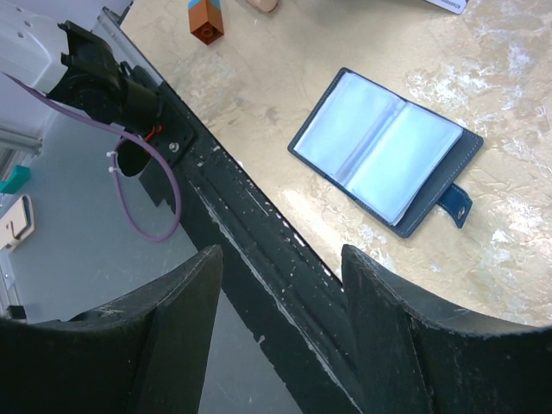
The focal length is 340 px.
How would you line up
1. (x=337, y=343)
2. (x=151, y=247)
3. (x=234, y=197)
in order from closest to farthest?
(x=337, y=343) → (x=234, y=197) → (x=151, y=247)

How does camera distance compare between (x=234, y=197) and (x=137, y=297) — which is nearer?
(x=137, y=297)

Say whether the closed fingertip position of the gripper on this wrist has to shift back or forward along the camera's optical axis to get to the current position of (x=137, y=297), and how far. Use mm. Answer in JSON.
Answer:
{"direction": "back", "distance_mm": 62}

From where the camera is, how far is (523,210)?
0.842 feet

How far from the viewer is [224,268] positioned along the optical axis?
39.3 cm

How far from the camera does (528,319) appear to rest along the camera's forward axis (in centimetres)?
24.7

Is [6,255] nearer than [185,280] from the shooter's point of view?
No

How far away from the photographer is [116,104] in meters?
0.41

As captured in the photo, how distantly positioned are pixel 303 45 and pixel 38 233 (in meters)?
0.60

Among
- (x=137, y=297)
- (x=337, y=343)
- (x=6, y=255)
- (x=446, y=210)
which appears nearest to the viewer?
(x=137, y=297)

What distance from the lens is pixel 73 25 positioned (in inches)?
14.74

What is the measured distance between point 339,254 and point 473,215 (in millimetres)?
122

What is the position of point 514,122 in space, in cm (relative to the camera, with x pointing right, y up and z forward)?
(18.4, 7.2, 26.6)

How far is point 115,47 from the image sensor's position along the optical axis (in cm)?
58.9

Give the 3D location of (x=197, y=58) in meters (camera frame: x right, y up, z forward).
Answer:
(-0.121, 0.217, 0.475)

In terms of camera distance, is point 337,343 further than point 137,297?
Yes

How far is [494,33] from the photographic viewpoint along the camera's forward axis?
0.924ft

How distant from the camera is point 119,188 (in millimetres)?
517

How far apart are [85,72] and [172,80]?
0.490 feet

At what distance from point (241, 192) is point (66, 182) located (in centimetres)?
40.4

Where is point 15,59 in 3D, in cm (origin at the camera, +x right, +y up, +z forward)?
(-26.4, 15.0, 33.0)

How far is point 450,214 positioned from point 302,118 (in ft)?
0.60

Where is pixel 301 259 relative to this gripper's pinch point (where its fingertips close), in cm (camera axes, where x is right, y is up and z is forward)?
(2.0, -3.0, 19.9)

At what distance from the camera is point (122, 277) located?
49.0 centimetres

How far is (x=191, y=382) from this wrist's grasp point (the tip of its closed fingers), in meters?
0.06

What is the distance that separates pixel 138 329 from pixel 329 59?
1.175 feet

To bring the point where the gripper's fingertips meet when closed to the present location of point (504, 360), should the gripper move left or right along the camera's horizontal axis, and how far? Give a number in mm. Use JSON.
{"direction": "right", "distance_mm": 31}
